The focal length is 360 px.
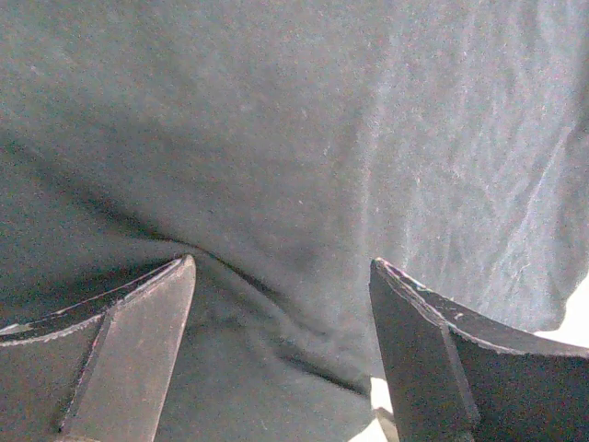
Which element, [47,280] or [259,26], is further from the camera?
[259,26]

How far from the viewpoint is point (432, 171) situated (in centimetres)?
23.8

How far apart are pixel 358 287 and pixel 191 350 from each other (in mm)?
107

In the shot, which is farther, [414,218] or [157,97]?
[414,218]

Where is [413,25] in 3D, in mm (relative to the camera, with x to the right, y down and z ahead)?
(66, -108, 195)

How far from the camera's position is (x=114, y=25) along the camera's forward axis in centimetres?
11.5

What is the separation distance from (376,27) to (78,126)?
0.478 feet

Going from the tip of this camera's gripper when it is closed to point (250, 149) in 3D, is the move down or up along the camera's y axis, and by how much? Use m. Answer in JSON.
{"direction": "up", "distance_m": 0.049}

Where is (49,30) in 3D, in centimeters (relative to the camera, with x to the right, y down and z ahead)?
(-7.2, -5.7, 10.5)

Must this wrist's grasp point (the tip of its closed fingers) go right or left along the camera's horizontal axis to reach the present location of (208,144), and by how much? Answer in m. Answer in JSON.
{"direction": "left", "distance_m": 0.028}

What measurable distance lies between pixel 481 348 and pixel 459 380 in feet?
0.037

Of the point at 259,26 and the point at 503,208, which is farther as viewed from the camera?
the point at 503,208

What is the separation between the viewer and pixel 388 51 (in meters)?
0.189

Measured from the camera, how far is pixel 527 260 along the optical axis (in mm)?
386

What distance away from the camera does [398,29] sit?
189 millimetres

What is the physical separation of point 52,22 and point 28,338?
0.093m

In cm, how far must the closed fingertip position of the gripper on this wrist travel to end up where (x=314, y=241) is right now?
4.5

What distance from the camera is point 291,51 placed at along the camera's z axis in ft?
0.508

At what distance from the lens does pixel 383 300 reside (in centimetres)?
12.7

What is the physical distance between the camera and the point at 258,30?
0.143 metres

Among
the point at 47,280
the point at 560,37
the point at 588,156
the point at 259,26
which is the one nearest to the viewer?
the point at 47,280

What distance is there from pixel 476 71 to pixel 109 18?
0.743 ft

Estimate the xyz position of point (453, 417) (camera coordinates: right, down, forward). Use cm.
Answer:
(3.2, 3.9, 7.1)

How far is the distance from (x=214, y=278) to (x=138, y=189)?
0.052 meters

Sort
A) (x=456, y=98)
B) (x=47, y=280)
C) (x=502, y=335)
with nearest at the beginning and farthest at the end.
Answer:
(x=502, y=335), (x=47, y=280), (x=456, y=98)

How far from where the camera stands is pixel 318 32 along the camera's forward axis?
0.161 metres

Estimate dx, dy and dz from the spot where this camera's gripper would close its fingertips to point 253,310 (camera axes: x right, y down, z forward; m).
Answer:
(-0.014, 0.025, 0.028)
